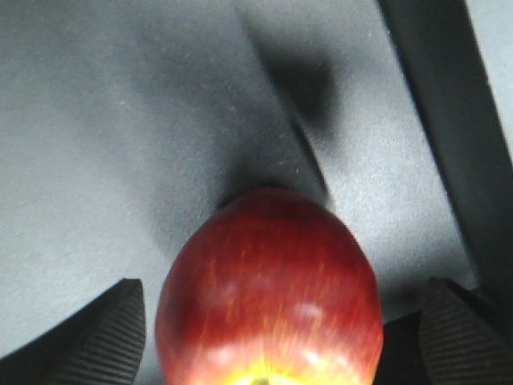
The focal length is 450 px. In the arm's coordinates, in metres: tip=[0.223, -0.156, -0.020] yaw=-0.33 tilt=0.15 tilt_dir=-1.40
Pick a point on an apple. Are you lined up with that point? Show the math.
Apple: at (268, 326)
Spot straight below the gripper: (283, 314)
Error right in the image ≈ -0.004 m
Error up in the image ≈ 0.001 m
Image right, in the arm's axes = (cos(yaw), sin(yaw)) = (cos(-0.33), sin(-0.33)) = (0.946, -0.324)
Image up, in the arm's axes = (-sin(yaw), cos(yaw)) = (0.324, 0.946)
Move = error right × image right + error up × image up = -0.004 × (0.946, -0.324) + 0.001 × (0.324, 0.946) = (-0.003, 0.002) m
New position = tip + move = (0.223, -0.156) + (-0.003, 0.002) = (0.220, -0.154) m
Length of the move = √((-0.003)² + 0.002²) = 0.004 m
Lined up (within 0.02 m)? 0.004 < 0.02, so yes
